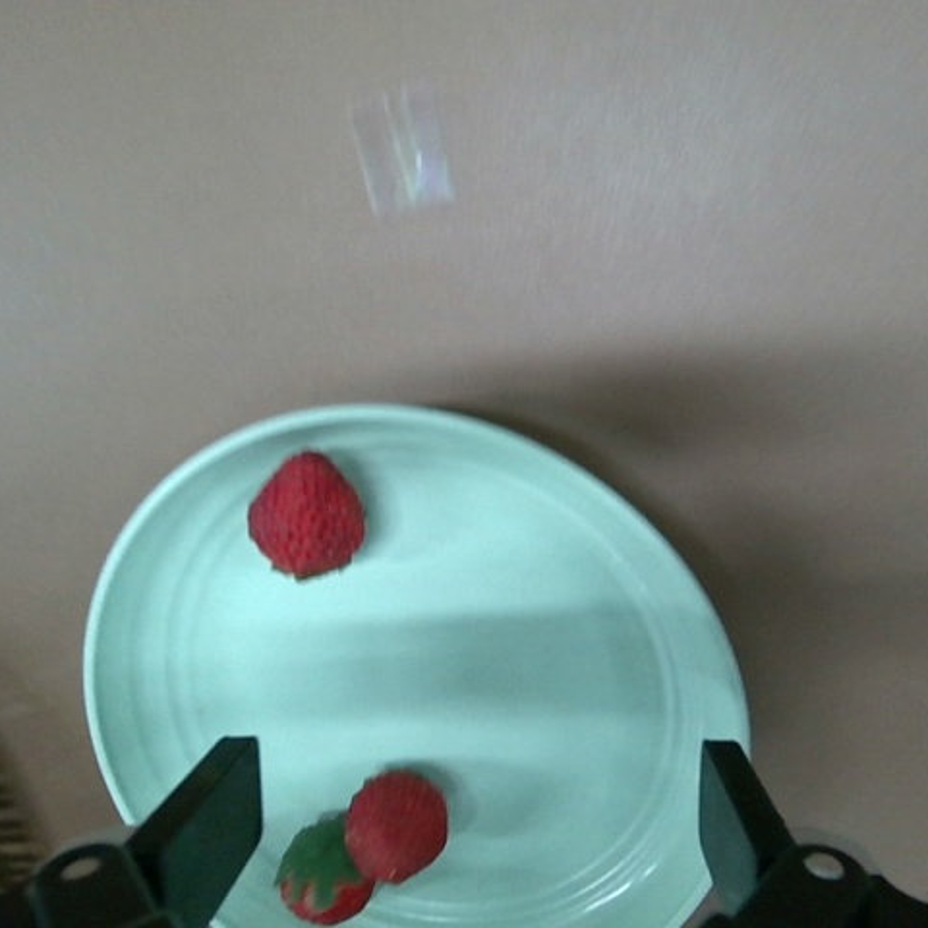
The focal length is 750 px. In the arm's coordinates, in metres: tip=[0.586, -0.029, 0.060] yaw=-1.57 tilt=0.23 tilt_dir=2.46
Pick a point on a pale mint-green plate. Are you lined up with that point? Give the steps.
Pale mint-green plate: at (544, 638)
Going straight down, the gripper lands at: (526, 625)
Offset right in the picture ≈ 0.005 m
Offset up in the picture ≈ -0.005 m
Picture right, in the arm's axes = (cos(yaw), sin(yaw)) = (cos(-1.57), sin(-1.57)) = (0.001, -1.000)
Picture up, in the arm's axes = (-sin(yaw), cos(yaw)) = (1.000, 0.001)
Move = offset right × picture right + offset up × picture up = 0.005 × (0.001, -1.000) + (-0.005) × (1.000, 0.001) = (-0.005, -0.005) m
Goal = tip + move = (0.586, -0.029) + (-0.005, -0.005) = (0.581, -0.034) m
Length of the move = √((-0.005)² + (-0.005)²) = 0.007 m
Lined up (within 0.02 m)? 0.007 < 0.02, so yes
